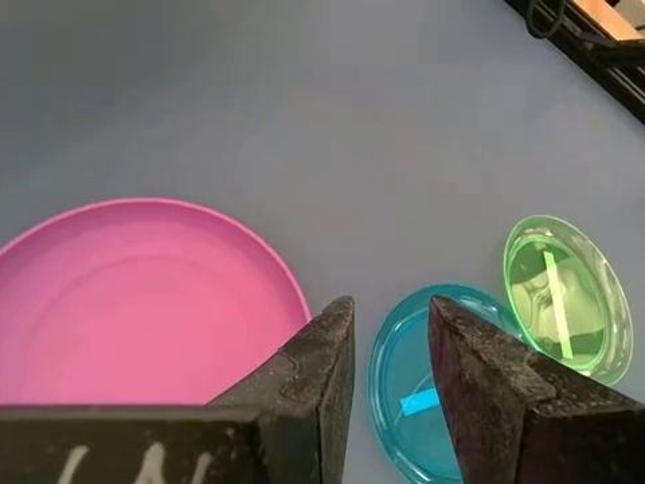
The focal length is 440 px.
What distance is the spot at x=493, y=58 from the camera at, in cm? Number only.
47.1
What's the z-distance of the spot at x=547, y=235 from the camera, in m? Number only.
0.394
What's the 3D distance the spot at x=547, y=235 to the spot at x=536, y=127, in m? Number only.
0.134
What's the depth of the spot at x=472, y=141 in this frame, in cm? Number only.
41.4
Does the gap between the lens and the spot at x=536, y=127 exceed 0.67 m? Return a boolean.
false
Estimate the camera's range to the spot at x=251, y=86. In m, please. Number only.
0.359
